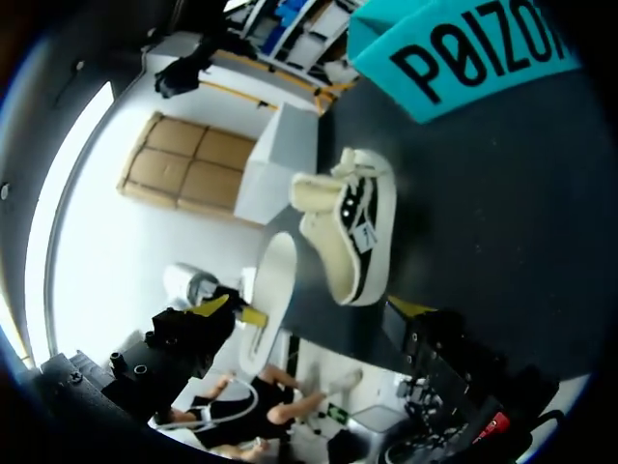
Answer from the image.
How far away does the surface at (154, 105) sit from the point where this was shot?
Answer: 1.37 m
Is the distance from the camera to the surface at (205, 383) greater than the distance to the surface at (240, 124)?
Answer: No
Based on this photo, what's the distance between the surface at (342, 258) and the surface at (169, 211)?
Answer: 1.58 m
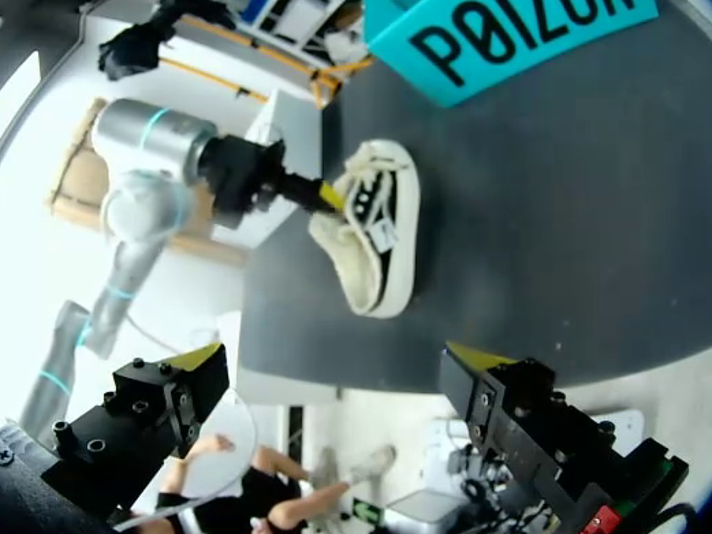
How far away does the surface at (335, 428) sit from the point where this was shot?
Answer: 1.50 m
Is the distance from the camera to the surface at (403, 489) greater than the distance to the surface at (496, 204)?
Answer: Yes
Based on this photo, what's the distance between the surface at (406, 6) and the surface at (533, 231)?
Answer: 0.50 m
